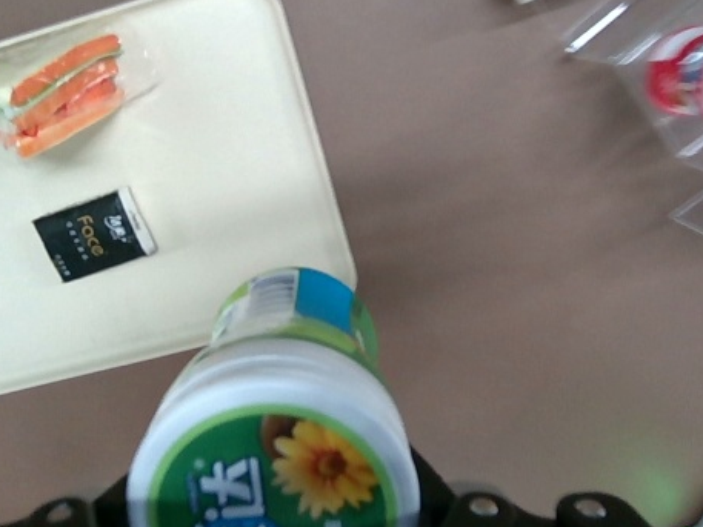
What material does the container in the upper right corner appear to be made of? Clear plastic
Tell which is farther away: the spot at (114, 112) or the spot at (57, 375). spot at (57, 375)
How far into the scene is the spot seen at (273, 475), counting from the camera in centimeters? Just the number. 11.1
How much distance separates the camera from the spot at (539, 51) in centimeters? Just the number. 42.3
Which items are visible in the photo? A tray, a wrapped sandwich-like item, a small dark packet, a white and green container, a clear container and parts of a black gripper
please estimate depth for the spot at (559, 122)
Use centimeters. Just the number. 44.1
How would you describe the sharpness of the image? Somewhat soft and grainy
